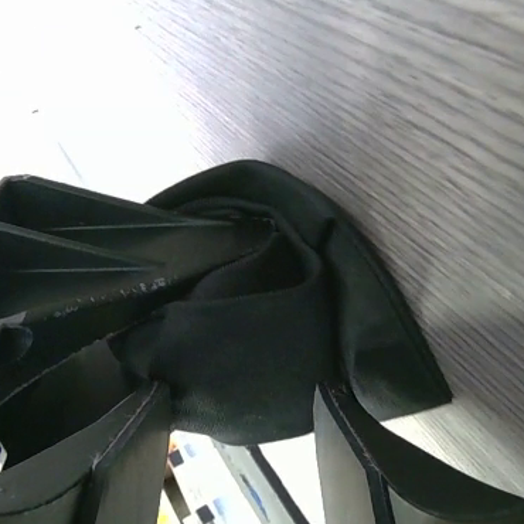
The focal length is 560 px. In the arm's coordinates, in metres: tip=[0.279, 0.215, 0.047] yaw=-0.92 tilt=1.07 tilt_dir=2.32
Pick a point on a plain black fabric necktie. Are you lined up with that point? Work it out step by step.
Plain black fabric necktie: pixel (248, 337)
Going straight down, the gripper lands at: (350, 336)
Error right in the image: about -0.004 m
Error up in the image: about 0.016 m
Image right, in the arm's axes = (cos(yaw), sin(yaw)) = (cos(-0.92), sin(-0.92)) = (0.606, -0.796)
Image up, in the arm's axes = (-sin(yaw), cos(yaw)) = (0.796, 0.606)
Move = error right * image right + error up * image up = -0.004 * (0.606, -0.796) + 0.016 * (0.796, 0.606) = (0.010, 0.013) m
Target = tip + move = (0.279, 0.215) + (0.010, 0.013) = (0.289, 0.228) m
Distance to move = sqrt(0.010^2 + 0.013^2) = 0.016 m
Lined up (within 0.02 m)? 0.016 < 0.02, so yes
